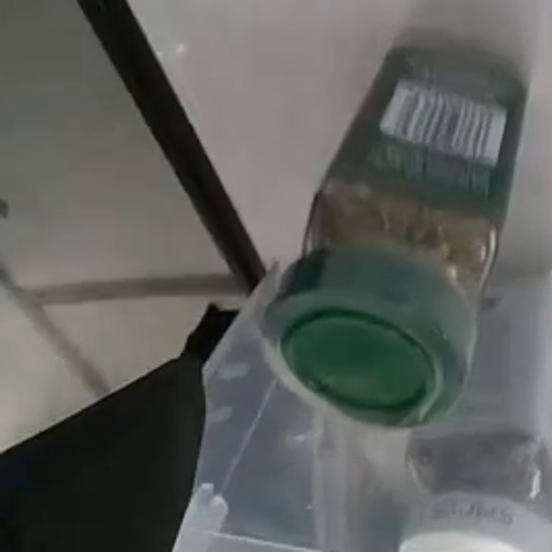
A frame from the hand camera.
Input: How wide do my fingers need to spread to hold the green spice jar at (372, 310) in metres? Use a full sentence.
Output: The green spice jar at (372, 310) has a width of 0.042 m.
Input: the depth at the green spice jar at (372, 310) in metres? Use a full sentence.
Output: The distance from the camera to the green spice jar at (372, 310) is 0.135 m.
